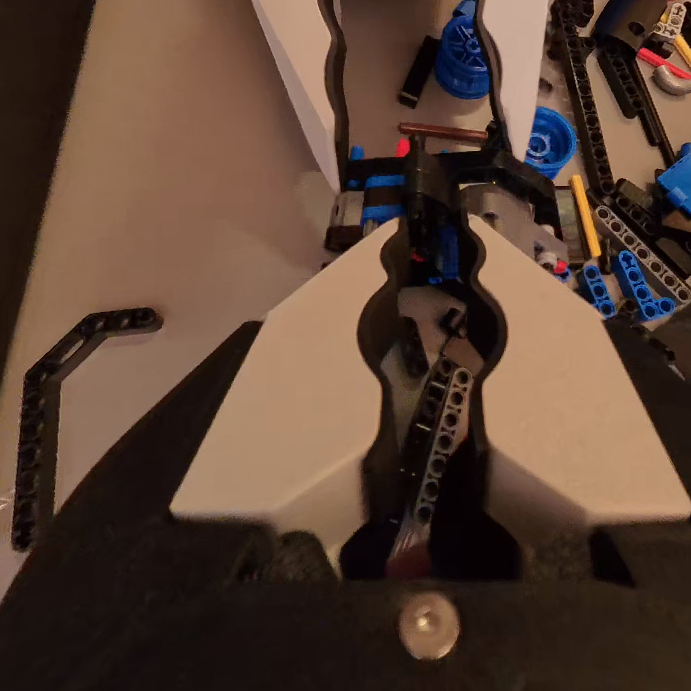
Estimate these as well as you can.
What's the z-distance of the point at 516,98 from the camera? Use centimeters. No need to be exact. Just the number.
15

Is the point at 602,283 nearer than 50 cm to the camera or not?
Yes

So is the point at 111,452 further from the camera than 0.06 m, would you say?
Yes

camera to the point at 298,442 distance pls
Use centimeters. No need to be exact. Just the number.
8

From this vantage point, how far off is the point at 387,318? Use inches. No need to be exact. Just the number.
4

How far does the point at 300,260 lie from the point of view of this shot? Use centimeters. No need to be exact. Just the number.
21

